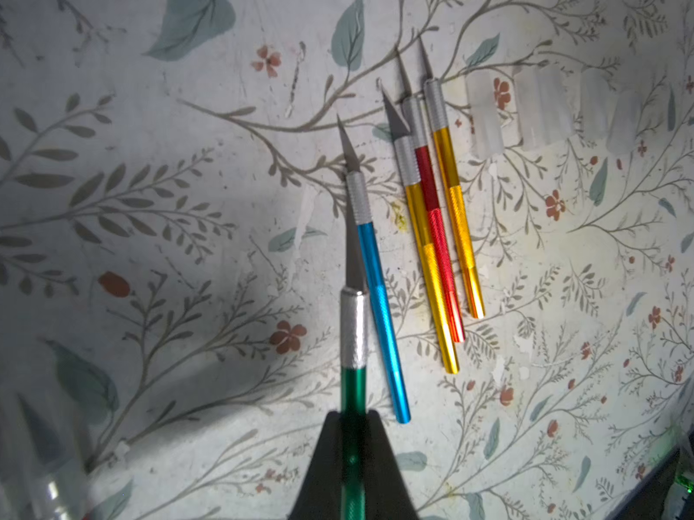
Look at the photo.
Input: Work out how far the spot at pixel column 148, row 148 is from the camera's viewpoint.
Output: around 9.6 cm
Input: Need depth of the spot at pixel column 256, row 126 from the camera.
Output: around 10.9 cm
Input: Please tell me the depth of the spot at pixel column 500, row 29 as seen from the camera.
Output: around 15.3 cm
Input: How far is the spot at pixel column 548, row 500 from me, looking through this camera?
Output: around 20.0 cm
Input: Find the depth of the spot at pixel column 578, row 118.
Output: around 18.4 cm
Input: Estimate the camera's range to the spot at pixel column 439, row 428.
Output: around 15.4 cm
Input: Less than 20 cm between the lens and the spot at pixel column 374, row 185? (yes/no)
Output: yes
